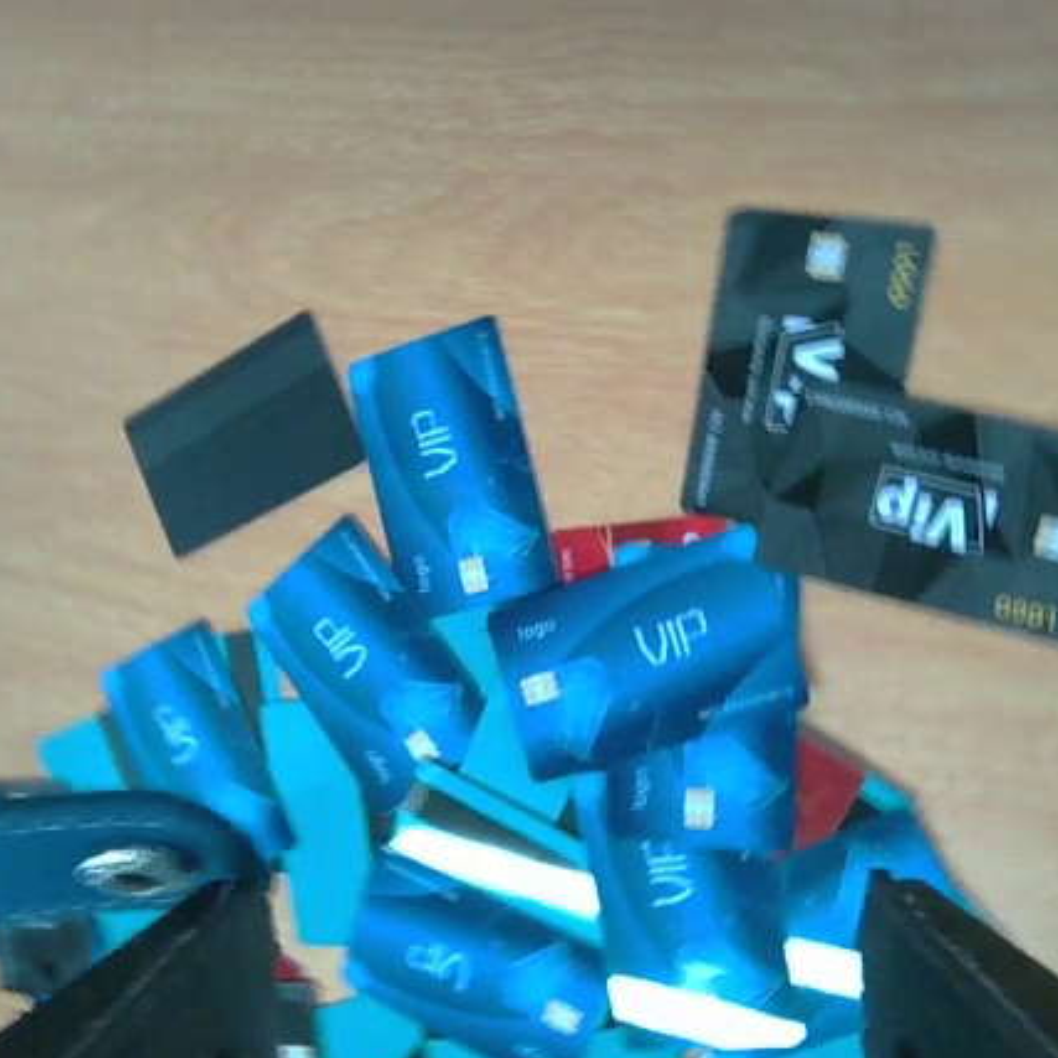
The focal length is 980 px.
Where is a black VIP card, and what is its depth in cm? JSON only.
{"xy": [818, 293], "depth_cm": 26.5}
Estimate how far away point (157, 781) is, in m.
0.35
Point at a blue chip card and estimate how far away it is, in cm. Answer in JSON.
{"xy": [437, 405], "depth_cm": 30.3}
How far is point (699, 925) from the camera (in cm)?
28.3
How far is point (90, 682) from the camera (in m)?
0.36
